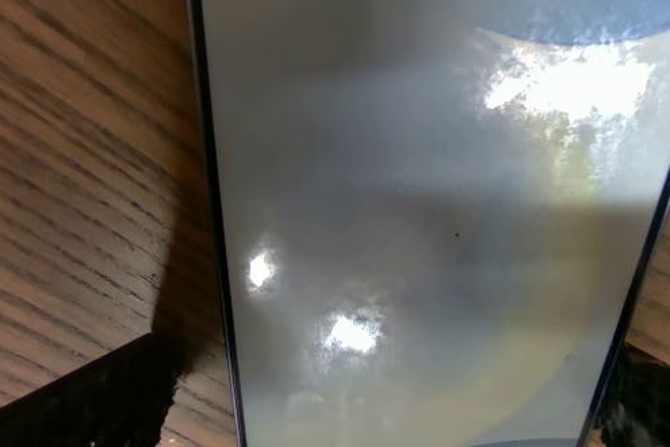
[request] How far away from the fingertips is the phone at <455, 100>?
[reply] 2.2 inches
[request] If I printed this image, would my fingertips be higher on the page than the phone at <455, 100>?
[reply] no
